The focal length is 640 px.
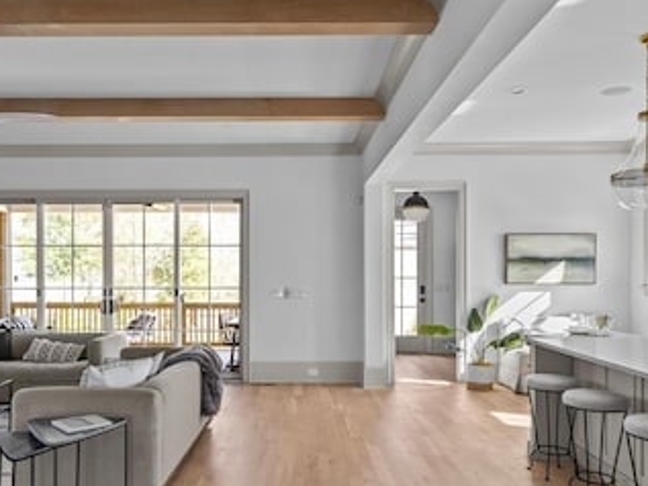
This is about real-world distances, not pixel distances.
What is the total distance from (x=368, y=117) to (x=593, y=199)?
330cm

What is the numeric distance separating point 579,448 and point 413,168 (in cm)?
398

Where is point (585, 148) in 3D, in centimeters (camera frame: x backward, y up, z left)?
(-751, 107, -297)

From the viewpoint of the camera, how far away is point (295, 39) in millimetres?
4341

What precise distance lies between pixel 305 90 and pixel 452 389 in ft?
12.2

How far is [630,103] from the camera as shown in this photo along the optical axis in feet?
18.9

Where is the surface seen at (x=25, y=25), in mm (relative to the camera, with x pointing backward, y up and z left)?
(-3554, 1203, 1660)

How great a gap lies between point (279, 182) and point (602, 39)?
13.9 ft

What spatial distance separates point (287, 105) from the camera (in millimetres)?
5832

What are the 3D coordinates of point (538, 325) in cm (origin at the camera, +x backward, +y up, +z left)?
(-736, -95, -242)

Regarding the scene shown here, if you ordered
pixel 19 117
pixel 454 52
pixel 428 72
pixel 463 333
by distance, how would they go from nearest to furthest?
pixel 454 52, pixel 428 72, pixel 19 117, pixel 463 333

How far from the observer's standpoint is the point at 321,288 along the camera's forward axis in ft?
25.0

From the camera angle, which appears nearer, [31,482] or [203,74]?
[31,482]

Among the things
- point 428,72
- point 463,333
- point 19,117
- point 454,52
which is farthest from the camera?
point 463,333

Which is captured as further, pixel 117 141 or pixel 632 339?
pixel 117 141

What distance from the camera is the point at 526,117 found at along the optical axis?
623cm

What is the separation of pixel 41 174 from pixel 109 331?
2058 millimetres

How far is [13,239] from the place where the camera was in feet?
25.2

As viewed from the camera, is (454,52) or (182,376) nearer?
(454,52)

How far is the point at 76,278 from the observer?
25.0ft

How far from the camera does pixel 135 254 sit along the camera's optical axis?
7652 millimetres

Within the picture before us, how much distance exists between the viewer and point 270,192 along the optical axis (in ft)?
25.1

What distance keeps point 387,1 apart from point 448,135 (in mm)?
3579
